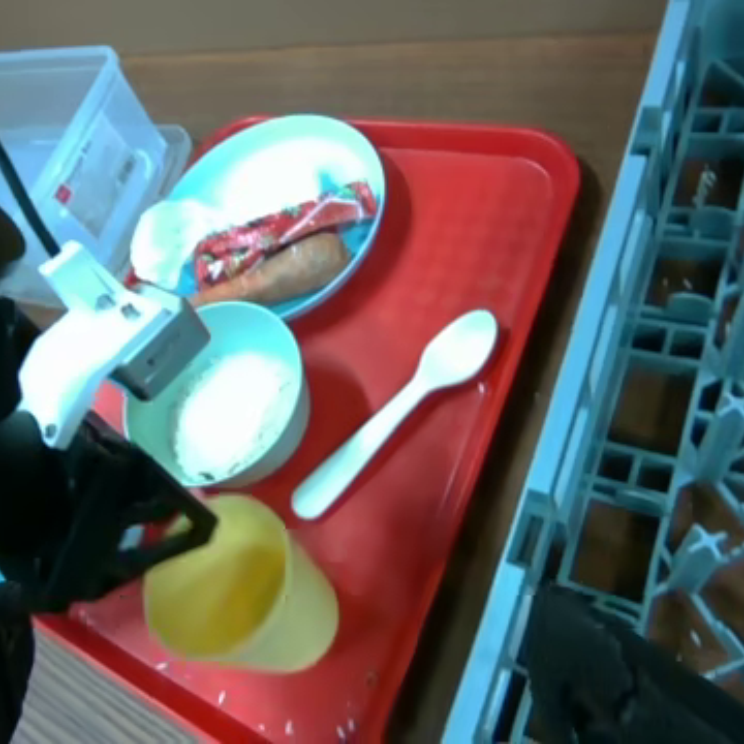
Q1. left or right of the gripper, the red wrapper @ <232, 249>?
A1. That's left.

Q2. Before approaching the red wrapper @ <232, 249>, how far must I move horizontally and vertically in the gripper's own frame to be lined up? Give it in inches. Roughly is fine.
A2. Go 1 inch to the left and 2 inches down.

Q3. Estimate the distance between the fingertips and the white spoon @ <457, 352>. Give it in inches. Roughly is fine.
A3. That's about 12 inches.

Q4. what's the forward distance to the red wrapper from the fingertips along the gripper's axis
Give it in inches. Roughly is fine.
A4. Approximately 15 inches.

